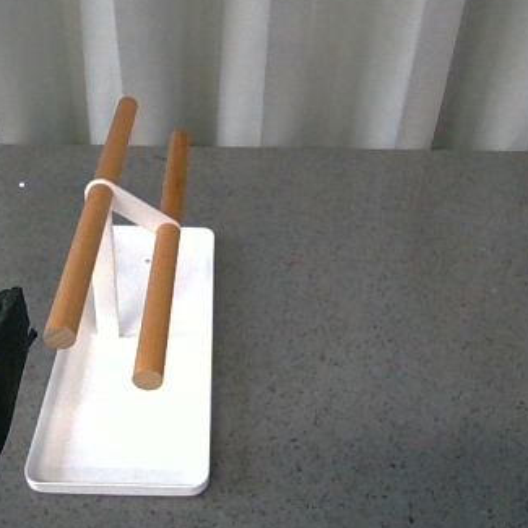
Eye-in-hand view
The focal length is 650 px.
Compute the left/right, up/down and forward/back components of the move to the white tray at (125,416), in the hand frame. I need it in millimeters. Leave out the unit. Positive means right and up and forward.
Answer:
-72, -270, +207
